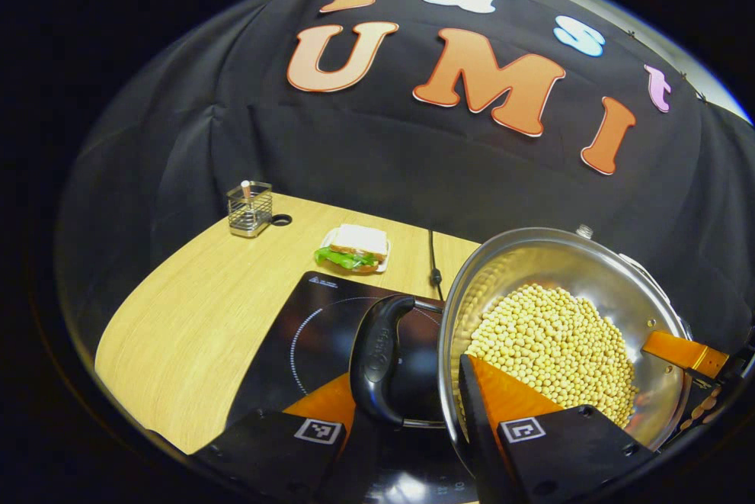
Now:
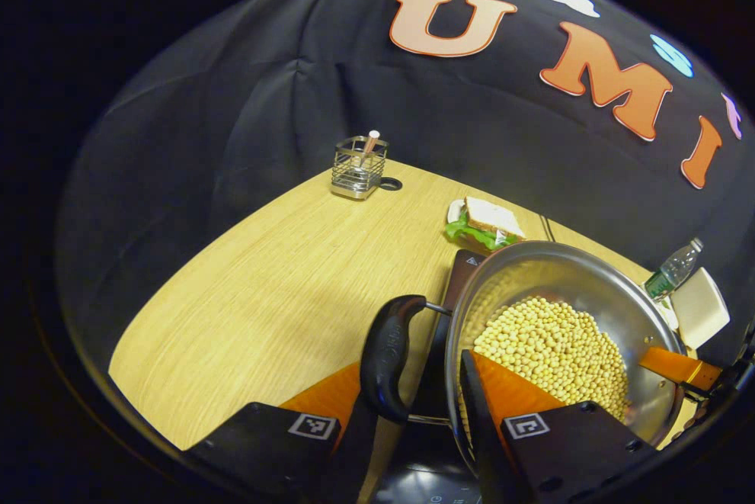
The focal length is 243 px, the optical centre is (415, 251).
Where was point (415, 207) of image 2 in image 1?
[298, 238]
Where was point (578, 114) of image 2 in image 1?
[456, 125]
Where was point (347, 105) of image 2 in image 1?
[258, 146]
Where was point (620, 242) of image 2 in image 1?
hidden
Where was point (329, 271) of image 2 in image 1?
[219, 294]
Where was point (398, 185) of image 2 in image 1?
[289, 220]
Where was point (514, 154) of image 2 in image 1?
[397, 176]
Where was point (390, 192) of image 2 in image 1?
[280, 227]
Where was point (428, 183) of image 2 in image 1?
[318, 215]
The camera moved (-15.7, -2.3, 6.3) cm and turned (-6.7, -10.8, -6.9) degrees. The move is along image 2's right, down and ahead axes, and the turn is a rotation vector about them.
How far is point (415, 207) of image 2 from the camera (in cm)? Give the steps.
In image 1: (298, 238)
Lens distortion: too large to triangulate
Depth ~ 48.4 cm
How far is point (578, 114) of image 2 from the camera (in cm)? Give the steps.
In image 1: (456, 125)
Lens distortion: too large to triangulate
Depth ~ 41.1 cm
